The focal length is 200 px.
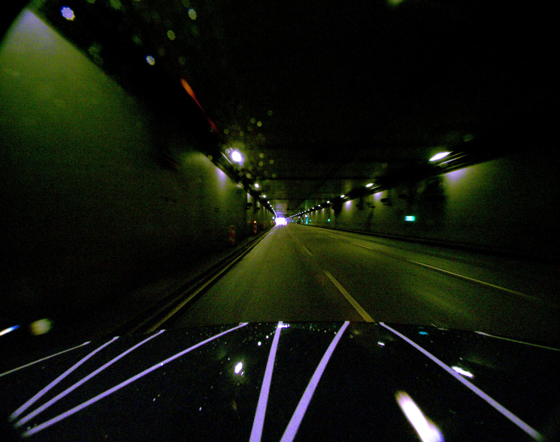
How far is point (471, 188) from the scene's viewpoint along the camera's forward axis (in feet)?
31.7

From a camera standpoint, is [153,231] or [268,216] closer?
[153,231]

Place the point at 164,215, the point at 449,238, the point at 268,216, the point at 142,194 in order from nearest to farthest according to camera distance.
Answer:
the point at 142,194
the point at 164,215
the point at 449,238
the point at 268,216

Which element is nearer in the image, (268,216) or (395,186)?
(395,186)

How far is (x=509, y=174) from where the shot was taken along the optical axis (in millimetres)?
8026

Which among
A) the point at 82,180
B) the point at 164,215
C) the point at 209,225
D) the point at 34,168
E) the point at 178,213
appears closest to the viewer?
the point at 34,168

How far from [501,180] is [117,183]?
43.7 ft

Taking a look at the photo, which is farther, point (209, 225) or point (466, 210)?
point (466, 210)

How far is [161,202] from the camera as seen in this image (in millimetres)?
5248

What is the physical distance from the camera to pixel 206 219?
827 cm

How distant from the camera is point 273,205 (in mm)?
45912

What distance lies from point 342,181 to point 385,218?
517cm

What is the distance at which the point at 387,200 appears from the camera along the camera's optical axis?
17265 millimetres

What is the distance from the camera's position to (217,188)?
9695 mm

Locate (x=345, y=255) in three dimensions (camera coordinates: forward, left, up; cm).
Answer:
(869, -284, -145)

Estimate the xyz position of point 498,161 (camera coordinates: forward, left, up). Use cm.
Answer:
(843, -932, 262)

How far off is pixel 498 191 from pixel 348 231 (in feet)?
51.5

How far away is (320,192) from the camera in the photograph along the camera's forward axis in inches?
994

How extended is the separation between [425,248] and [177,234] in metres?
11.5

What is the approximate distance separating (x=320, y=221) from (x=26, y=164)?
47.6 m

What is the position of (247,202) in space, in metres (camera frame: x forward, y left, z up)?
(17.73, 3.04, 1.82)

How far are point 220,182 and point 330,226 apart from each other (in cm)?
3058

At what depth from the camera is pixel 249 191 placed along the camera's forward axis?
1888 centimetres
